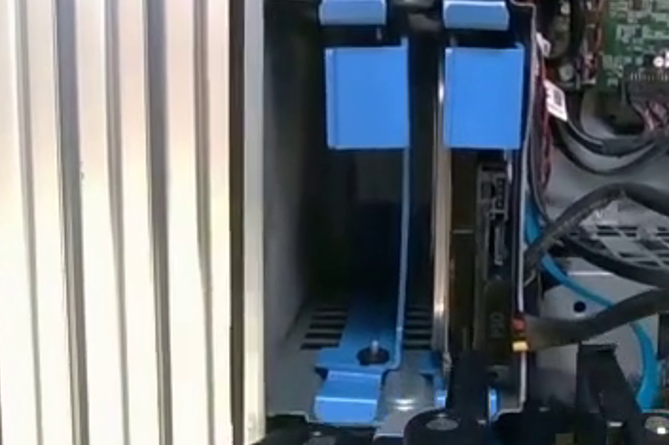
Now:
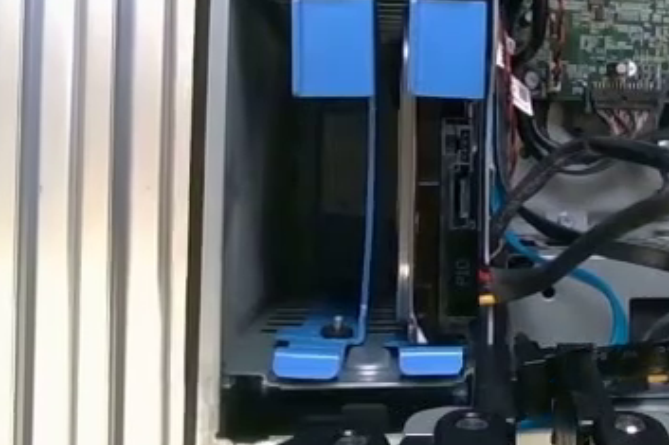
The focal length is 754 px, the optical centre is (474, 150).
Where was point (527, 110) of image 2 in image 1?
[562, 114]
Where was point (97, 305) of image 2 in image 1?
[140, 289]
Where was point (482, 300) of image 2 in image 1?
[515, 346]
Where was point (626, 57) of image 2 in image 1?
[663, 47]
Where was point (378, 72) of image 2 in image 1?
[412, 118]
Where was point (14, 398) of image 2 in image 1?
[67, 375]
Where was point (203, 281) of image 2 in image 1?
[245, 336]
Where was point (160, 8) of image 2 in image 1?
out of view
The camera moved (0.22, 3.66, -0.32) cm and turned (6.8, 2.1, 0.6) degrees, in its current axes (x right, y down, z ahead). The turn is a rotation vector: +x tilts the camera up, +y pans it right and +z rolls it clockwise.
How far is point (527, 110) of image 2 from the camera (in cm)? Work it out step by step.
Same point in image 1: (562, 114)
Lens distortion: small
Without the rotation = (562, 114) rotated by (-6.8, -2.1, -0.6) degrees = (534, 203)
Shift in y = 203 − 110 = 93 px
Pixels from centre = 203 − 150 = 53 px
Depth = (focal length × move down − pixels from centre × move ahead) / shift = (754 × 3.66 − 53 × (-0.32)) / 93 = (2759.64 − (-16.96)) / 93 = 2776.6 / 93 = 29.9 cm
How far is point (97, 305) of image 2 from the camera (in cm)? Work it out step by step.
Same point in image 1: (140, 289)
Lens distortion: small
Without the rotation = (140, 289) rotated by (-6.8, -2.1, -0.6) degrees = (98, 391)
Shift in y = 391 − 305 = 86 px
Pixels from centre = 391 − 150 = 241 px
Depth = (focal length × move down − pixels from centre × move ahead) / shift = (754 × 3.66 − 241 × (-0.32)) / 86 = (2759.64 − (-77.12)) / 86 = 2836.76 / 86 = 33.0 cm
